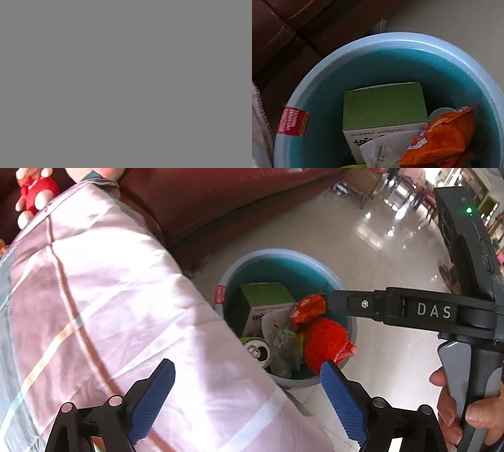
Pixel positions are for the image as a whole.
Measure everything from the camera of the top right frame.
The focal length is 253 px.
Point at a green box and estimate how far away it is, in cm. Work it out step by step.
Pixel: (384, 104)
Opposite edges: (342, 130), (426, 111)
Apparent size = √((426 - 342)² + (130 - 111)²) = 86 px
Actual size ≈ 9.7 cm
Distance = focal length · actual size / apparent size = 253 · 9.7 / 86 = 28.5 cm
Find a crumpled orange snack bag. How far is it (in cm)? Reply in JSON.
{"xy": [441, 139], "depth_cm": 23.4}
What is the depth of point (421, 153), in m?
0.237
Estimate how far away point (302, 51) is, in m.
0.579
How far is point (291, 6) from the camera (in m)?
0.444
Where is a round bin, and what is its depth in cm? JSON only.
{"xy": [396, 39], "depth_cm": 24.2}
